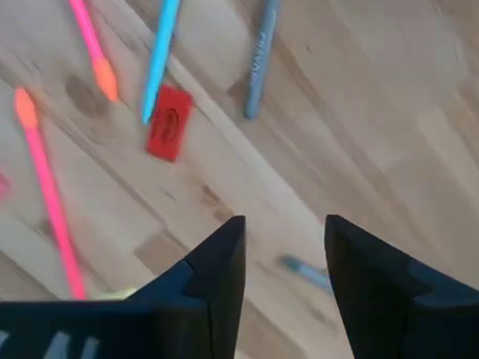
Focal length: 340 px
Would moving the grey crayon rightward in the camera view bring it horizontally closer to the red eraser?
[a] no
[b] yes
Answer:
[a] no
If you crop this photo from the bottom edge upward, is the red eraser the last of the two to be cut away, compared with the grey crayon?
[a] yes
[b] no
Answer:
[b] no
Sweeping across the image from its left edge, which of the grey crayon or the red eraser would the gripper draw level with first?
[a] the grey crayon
[b] the red eraser
Answer:
[b] the red eraser
